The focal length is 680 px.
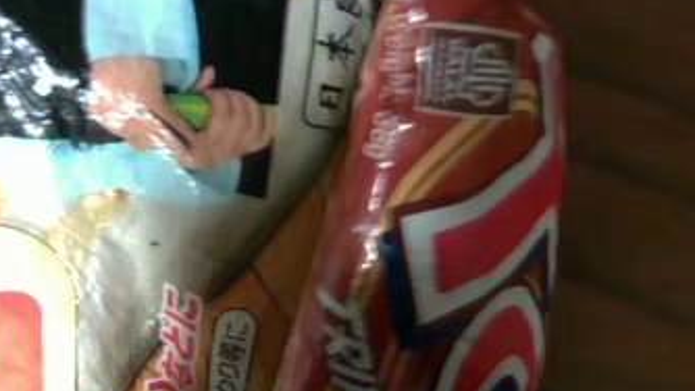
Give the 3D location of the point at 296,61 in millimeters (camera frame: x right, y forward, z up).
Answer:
(-6, 80, 16)

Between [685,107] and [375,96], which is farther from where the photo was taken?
[685,107]

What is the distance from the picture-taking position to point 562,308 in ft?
0.34

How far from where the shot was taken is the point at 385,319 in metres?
0.07

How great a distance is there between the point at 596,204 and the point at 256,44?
5.8cm

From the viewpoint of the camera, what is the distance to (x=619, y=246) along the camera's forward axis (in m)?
0.10

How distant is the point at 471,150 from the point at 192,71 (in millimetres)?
33

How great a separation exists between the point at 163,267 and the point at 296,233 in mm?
17

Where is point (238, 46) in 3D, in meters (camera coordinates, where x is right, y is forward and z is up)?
(-0.013, 0.079, 0.017)

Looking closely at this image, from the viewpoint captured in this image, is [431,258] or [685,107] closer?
[431,258]

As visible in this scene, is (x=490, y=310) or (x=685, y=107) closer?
(x=490, y=310)

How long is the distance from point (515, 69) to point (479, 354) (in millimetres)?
32

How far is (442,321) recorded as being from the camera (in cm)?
7.3

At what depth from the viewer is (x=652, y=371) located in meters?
0.10

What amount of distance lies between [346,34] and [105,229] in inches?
1.47

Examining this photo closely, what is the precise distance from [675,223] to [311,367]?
2.54 inches

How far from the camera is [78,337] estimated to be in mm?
84

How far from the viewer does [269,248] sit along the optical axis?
0.08m

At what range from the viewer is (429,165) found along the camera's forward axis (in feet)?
0.23

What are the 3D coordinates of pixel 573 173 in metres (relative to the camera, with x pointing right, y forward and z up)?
(0.035, 0.104, 0.003)

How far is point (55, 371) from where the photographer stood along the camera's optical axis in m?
0.09
